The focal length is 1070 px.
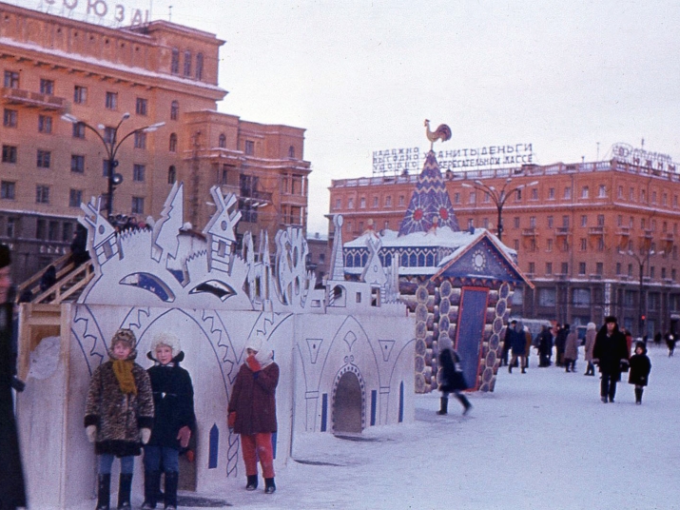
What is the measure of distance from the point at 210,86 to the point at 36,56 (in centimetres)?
1261

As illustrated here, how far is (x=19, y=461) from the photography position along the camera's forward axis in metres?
4.31

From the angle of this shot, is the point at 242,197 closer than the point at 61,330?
No

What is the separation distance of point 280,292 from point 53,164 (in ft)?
147

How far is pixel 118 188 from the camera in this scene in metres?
59.0

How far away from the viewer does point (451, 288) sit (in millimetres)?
21841

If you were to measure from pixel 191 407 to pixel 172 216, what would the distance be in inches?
88.2

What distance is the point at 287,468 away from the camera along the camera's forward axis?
1141 cm

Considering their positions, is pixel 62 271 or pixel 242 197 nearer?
pixel 62 271

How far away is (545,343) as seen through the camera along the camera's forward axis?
36803mm

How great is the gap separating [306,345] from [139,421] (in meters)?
5.58

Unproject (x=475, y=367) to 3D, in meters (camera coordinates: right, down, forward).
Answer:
(2.85, 2.37, 22.48)

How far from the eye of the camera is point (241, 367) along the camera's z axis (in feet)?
33.2

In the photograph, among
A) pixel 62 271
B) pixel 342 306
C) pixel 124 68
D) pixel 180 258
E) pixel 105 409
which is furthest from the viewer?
pixel 124 68

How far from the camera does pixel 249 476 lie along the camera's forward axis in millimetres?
10150

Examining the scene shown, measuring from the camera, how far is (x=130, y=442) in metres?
8.56

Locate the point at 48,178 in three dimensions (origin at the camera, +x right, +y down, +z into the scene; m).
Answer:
(-15.24, -4.01, 55.90)

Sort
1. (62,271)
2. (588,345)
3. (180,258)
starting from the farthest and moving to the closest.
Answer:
(588,345) → (62,271) → (180,258)

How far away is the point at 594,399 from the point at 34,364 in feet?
51.4

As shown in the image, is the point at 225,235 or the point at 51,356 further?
the point at 225,235

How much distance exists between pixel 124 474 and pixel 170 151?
55527 millimetres

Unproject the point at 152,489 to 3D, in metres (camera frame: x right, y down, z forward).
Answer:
(-1.58, 1.98, 8.99)

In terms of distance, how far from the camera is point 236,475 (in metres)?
10.5
